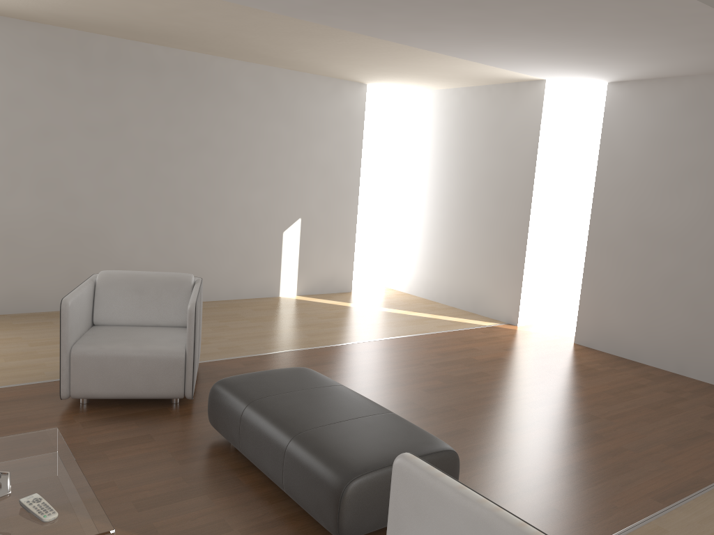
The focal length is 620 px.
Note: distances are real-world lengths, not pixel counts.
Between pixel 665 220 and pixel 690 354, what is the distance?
3.82 ft

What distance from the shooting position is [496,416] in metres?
4.02

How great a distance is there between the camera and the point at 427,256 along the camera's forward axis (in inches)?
307

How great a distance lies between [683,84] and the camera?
5213 mm

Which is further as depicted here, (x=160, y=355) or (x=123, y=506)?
(x=160, y=355)

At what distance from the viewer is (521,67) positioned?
5368mm

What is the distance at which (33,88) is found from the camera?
5453mm

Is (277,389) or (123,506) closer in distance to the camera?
(123,506)

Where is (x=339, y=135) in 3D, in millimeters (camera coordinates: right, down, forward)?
(-205, -1589, 7434)

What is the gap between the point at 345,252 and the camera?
7769 mm

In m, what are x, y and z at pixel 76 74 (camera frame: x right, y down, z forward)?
(-2.56, -1.76, 5.64)

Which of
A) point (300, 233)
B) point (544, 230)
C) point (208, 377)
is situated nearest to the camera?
point (208, 377)

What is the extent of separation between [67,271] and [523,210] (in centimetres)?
462

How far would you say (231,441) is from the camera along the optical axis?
3154mm

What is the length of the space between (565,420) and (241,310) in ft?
11.7

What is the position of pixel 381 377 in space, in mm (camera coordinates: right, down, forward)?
(185, 828, 4630)

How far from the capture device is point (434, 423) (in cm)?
383

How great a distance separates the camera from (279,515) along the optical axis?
2684mm

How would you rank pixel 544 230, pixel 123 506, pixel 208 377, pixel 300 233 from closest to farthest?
1. pixel 123 506
2. pixel 208 377
3. pixel 544 230
4. pixel 300 233

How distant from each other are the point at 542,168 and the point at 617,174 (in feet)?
3.05

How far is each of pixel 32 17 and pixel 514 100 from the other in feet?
15.3

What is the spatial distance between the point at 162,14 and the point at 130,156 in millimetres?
1701

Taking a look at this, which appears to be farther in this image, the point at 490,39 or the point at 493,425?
the point at 490,39
